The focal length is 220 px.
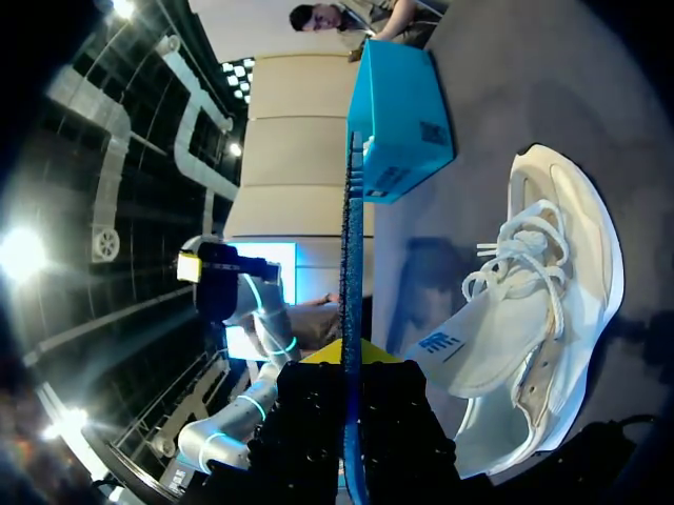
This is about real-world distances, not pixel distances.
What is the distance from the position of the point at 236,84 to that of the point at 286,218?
5.017 metres

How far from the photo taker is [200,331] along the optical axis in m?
4.768

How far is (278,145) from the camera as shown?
207.3cm

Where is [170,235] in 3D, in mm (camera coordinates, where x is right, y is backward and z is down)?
(-4142, -3782, -542)

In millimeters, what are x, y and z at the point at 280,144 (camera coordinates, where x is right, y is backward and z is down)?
(-766, -2074, -1231)

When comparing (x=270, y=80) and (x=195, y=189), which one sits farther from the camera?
(x=195, y=189)

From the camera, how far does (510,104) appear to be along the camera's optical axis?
0.168 m

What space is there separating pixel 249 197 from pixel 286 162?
540 mm

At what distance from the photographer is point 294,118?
6.679 ft

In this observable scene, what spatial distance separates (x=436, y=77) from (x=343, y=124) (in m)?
2.150

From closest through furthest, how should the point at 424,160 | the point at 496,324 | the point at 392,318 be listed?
the point at 496,324, the point at 424,160, the point at 392,318

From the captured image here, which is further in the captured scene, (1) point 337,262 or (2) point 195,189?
(2) point 195,189

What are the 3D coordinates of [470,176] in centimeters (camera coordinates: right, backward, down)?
(17.8, -28.2, -12.4)

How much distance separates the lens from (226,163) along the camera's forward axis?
5.120 metres

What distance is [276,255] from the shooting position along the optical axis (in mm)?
1788

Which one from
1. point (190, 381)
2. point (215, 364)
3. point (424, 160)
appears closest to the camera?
point (424, 160)

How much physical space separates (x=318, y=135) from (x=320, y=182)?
54.9cm

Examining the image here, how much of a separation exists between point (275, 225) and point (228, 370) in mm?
6066

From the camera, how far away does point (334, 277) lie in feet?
6.442

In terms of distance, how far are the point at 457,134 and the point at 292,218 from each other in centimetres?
181.1

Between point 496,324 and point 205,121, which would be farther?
point 205,121

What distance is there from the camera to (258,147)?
204.9cm

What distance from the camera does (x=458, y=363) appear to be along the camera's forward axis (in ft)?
0.273
